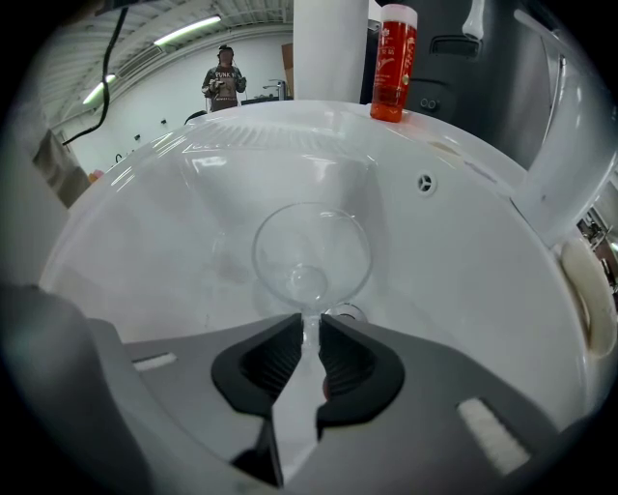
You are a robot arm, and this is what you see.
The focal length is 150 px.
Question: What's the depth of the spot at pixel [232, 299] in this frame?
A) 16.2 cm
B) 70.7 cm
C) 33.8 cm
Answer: A

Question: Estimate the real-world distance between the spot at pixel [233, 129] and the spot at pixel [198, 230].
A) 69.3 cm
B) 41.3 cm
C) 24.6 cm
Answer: C

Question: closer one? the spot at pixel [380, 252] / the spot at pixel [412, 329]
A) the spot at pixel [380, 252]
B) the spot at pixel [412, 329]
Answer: B

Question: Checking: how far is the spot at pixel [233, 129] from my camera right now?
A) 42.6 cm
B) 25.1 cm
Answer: B

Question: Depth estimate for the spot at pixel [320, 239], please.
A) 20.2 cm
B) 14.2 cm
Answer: A

